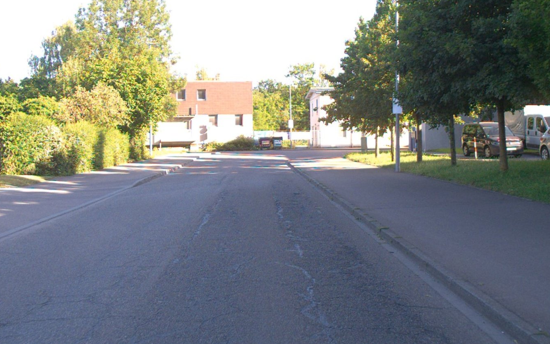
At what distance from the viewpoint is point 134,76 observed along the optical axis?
43738 millimetres

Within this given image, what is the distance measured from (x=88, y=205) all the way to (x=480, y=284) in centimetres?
1269

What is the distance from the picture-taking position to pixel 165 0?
54749mm

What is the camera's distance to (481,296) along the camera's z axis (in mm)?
6384

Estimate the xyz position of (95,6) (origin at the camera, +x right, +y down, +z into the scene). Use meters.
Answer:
(-14.24, -12.52, 51.81)

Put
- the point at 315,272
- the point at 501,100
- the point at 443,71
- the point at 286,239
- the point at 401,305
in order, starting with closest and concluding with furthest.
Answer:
the point at 401,305 → the point at 315,272 → the point at 286,239 → the point at 443,71 → the point at 501,100

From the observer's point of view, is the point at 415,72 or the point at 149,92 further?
the point at 149,92

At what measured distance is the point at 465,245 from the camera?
913 centimetres

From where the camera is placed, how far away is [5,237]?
11735mm

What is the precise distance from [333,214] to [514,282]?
745 centimetres

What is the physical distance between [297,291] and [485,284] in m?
1.93

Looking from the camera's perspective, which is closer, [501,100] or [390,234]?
[390,234]

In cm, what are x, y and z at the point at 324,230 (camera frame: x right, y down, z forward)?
(87, 97, 1169)

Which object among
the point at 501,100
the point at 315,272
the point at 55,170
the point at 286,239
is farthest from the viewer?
the point at 55,170

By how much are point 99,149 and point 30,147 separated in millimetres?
5604

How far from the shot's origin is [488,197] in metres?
15.3

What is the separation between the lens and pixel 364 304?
648 centimetres

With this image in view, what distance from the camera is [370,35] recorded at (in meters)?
33.2

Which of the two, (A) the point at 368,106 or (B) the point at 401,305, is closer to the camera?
(B) the point at 401,305

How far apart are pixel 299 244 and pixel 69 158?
69.2ft

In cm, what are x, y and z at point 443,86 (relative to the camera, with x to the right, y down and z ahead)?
(473, -230, 1857)

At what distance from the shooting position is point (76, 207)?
55.0ft

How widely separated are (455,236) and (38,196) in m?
14.0
